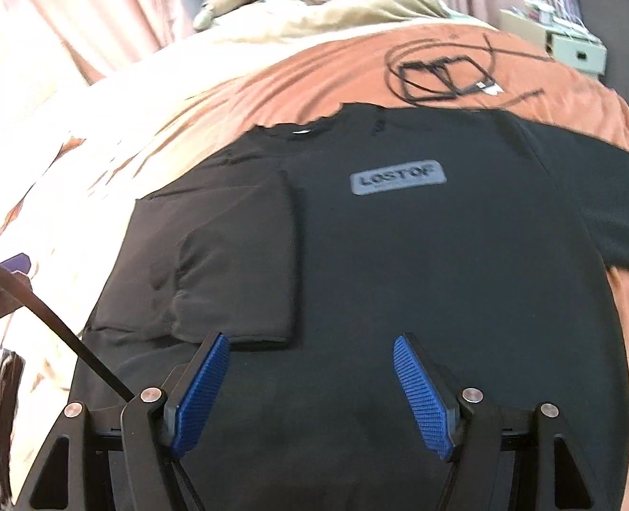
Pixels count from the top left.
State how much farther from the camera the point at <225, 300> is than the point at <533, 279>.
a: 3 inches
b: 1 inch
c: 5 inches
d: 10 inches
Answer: a
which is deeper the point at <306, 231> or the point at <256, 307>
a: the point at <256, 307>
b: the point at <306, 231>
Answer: b
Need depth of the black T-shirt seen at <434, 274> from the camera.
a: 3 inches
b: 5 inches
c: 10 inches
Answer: c
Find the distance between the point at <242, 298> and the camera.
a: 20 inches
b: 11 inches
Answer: b
